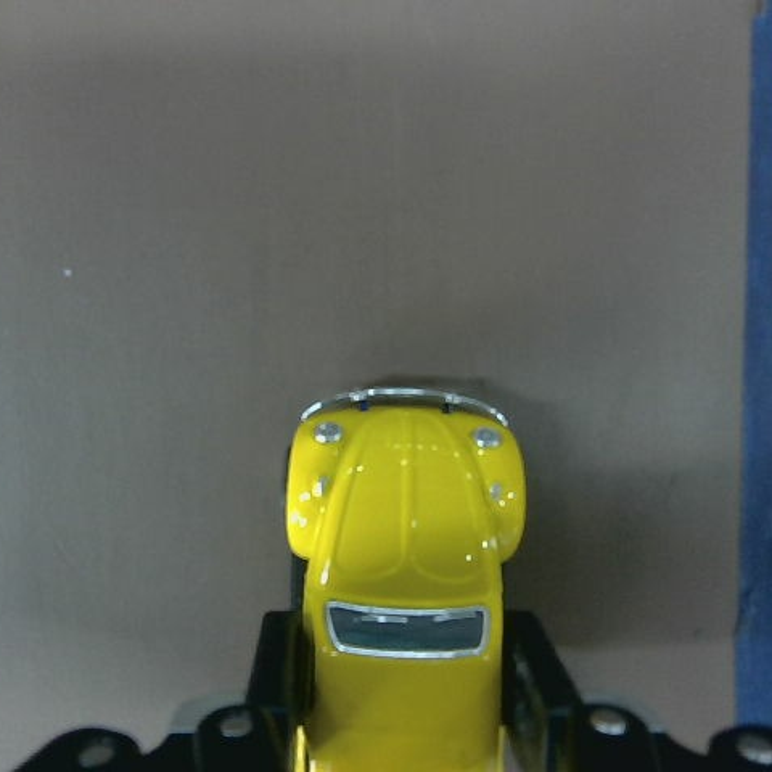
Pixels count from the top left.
<question>Camera-to-yellow beetle car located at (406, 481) range?</question>
<answer>0.138 meters</answer>
